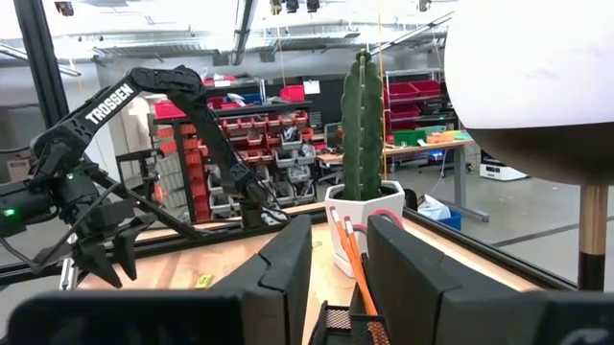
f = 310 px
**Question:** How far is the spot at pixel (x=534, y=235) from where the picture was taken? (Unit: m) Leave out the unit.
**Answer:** 2.47

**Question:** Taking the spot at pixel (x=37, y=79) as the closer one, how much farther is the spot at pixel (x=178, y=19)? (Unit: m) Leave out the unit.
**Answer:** 4.12

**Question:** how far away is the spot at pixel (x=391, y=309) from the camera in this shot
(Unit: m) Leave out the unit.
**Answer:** 0.08

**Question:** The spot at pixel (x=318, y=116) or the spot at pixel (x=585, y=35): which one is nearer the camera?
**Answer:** spot at pixel (x=585, y=35)

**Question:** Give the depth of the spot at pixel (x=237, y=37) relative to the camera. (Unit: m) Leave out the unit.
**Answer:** 5.12

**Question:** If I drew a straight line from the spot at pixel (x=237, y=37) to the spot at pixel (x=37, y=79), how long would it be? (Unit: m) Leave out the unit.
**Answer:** 5.03

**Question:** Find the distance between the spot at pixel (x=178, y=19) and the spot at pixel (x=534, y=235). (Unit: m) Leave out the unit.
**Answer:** 5.26

